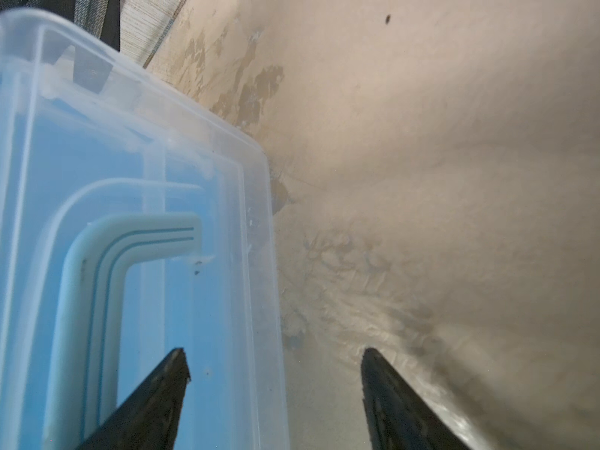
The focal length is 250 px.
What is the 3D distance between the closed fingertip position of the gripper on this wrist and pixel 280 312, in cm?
7.1

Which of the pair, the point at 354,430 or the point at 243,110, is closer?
the point at 354,430

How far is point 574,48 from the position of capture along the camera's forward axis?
8.3cm

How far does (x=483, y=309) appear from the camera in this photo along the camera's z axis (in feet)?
0.31

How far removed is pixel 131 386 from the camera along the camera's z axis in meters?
0.11

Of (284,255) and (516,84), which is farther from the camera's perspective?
(284,255)

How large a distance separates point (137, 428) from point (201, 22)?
0.39 m

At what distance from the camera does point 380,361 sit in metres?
0.09

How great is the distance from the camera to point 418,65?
11.5cm

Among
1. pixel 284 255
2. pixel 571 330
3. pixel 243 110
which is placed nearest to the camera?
pixel 571 330

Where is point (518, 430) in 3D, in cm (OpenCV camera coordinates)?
(6.6, 5.9, 8.6)

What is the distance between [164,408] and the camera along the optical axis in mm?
73

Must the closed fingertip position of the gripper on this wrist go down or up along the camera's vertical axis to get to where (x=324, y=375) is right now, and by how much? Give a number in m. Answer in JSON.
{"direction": "down", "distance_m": 0.026}

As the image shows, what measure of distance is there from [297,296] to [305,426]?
6.6cm

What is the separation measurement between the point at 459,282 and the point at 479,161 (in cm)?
4.1

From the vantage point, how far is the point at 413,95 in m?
0.12

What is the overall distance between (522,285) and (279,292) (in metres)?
0.12

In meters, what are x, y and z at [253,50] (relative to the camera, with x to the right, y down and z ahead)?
(-0.041, -0.139, 0.212)

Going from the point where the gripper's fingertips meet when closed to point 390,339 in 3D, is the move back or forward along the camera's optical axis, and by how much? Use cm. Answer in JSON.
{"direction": "forward", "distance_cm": 2.1}

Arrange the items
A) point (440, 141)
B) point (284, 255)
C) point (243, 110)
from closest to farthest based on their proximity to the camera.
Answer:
point (440, 141)
point (284, 255)
point (243, 110)

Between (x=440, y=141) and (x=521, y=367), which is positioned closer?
(x=521, y=367)

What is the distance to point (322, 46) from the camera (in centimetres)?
15.4

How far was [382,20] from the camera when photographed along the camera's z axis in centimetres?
12.8

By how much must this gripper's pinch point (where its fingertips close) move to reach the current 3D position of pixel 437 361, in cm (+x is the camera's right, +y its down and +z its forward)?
(6.2, -0.1, 0.8)

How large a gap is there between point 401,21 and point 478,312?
119 millimetres

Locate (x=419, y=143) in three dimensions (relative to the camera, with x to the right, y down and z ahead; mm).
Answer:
(49, -32, 112)

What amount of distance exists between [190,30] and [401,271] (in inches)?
16.13
